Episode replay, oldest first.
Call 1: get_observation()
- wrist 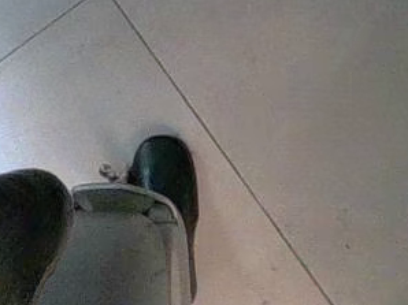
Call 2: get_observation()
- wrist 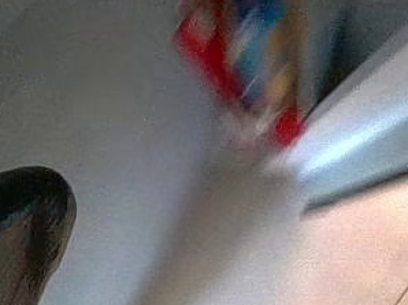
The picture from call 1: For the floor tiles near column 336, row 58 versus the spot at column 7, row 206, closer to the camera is the spot at column 7, row 206.
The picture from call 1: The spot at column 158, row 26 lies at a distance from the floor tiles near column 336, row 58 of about 19.6 centimetres.
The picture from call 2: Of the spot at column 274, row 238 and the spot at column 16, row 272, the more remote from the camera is the spot at column 274, row 238.
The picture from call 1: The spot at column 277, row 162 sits 60.7 centimetres from the camera.
